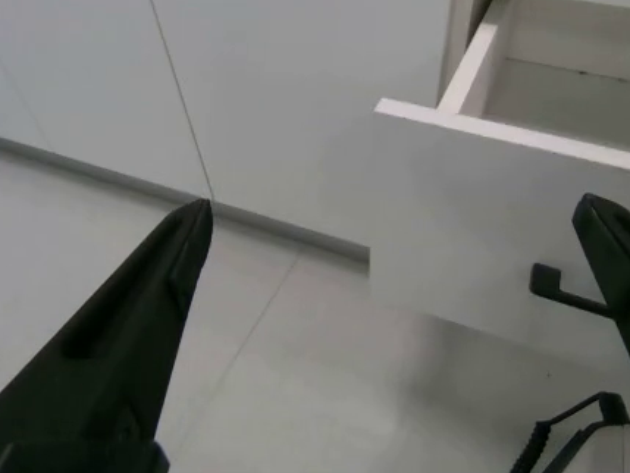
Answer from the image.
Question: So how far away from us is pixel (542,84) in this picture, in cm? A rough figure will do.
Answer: roughly 62 cm

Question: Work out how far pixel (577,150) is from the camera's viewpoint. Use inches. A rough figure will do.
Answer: roughly 11 in

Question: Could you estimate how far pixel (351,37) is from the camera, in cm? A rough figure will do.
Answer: roughly 54 cm

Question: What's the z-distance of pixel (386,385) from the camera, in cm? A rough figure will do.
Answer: roughly 72 cm

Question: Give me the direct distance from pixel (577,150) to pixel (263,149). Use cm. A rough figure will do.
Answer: roughly 51 cm

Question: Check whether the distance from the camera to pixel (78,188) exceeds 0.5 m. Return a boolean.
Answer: true

